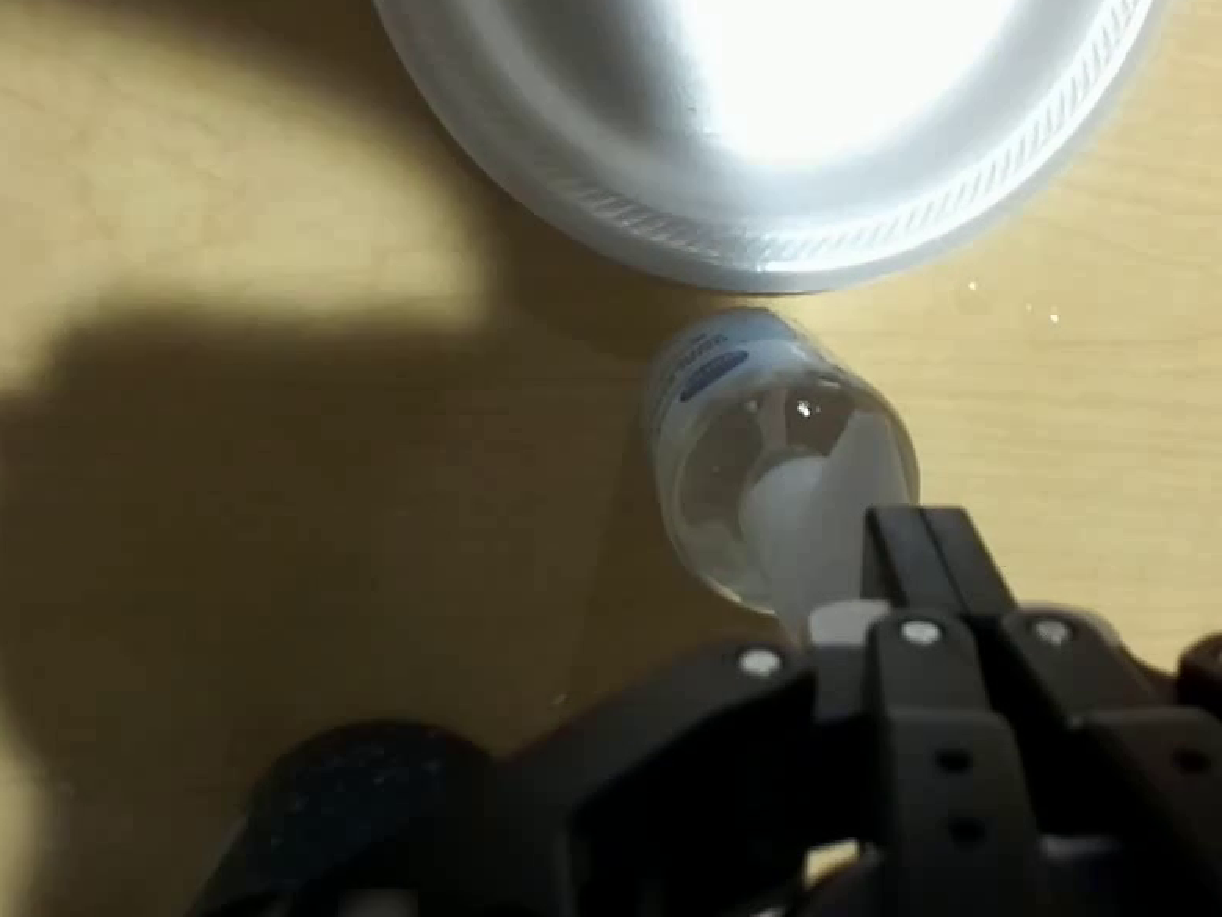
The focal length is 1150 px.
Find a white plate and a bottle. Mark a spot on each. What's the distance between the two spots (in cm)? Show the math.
White plate: at (763, 79), depth ≈ 31.9 cm
Bottle: at (755, 466), depth ≈ 23.8 cm
Difference across the image ≈ 10.7 cm
Depth difference = 31.9 - 23.8 = 8.1 cm
Total distance = √(difference across the image² + depth difference²) = √(10.7² + 8.1²) = 13.4 cm
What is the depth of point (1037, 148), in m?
0.32
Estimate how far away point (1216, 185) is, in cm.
34.8
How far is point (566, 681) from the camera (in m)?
0.36
